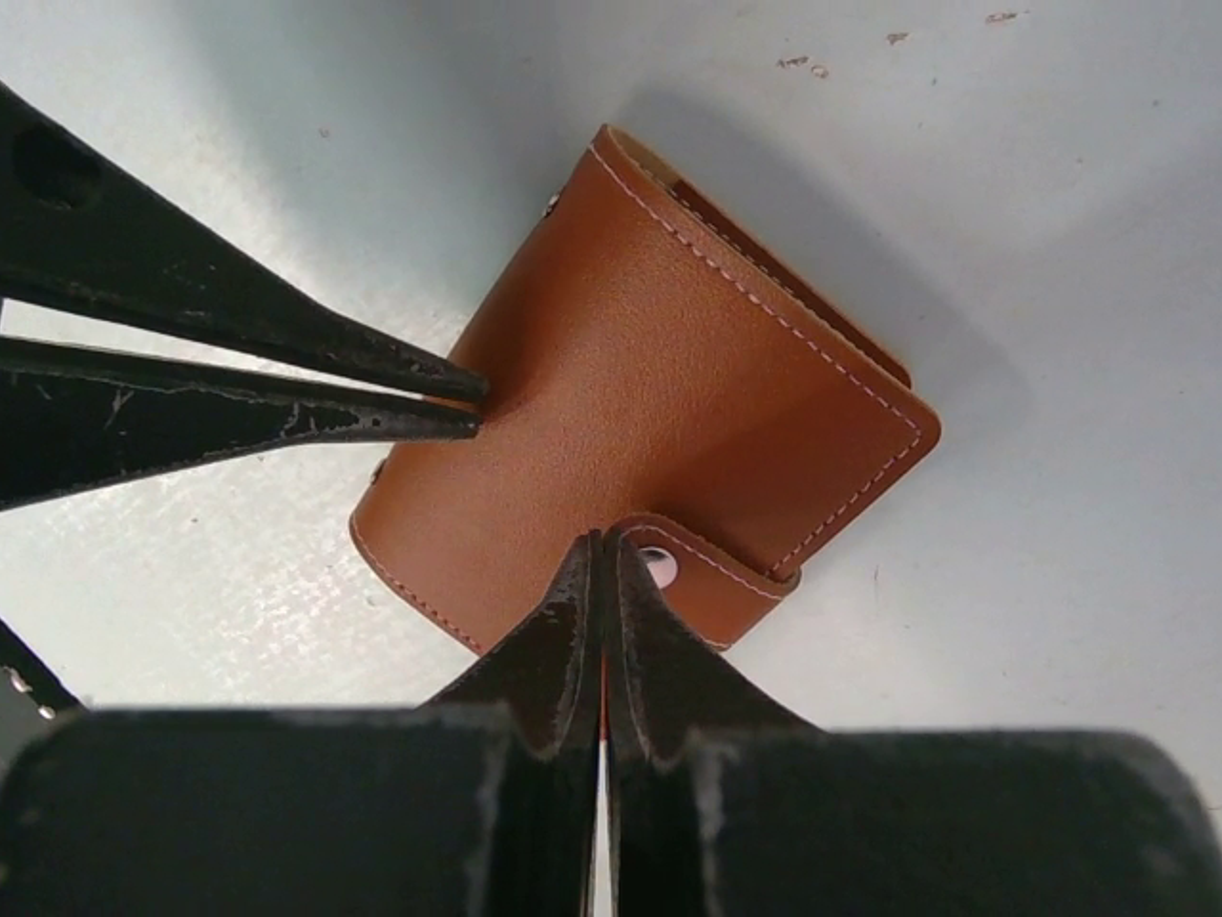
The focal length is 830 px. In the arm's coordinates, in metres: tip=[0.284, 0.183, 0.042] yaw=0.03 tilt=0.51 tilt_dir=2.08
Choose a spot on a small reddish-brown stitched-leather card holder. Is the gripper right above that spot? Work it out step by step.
Small reddish-brown stitched-leather card holder: at (703, 415)
Where the gripper would land: (641, 475)
Offset right in the image ~ 0.016 m
Offset up in the image ~ 0.025 m
Image right, in the arm's axes = (cos(yaw), sin(yaw)) = (cos(0.03), sin(0.03)) = (1.000, 0.030)
Image up, in the arm's axes = (-sin(yaw), cos(yaw)) = (-0.030, 1.000)
Move = offset right * image right + offset up * image up = 0.016 * (1.000, 0.030) + 0.025 * (-0.030, 1.000) = (0.015, 0.025) m
Target = tip + move = (0.284, 0.183) + (0.015, 0.025) = (0.299, 0.208) m
Distance to move = sqrt(0.015**2 + 0.025**2) = 0.029 m
Lined up (within 0.02 m)? 0.029 >= 0.02, so no
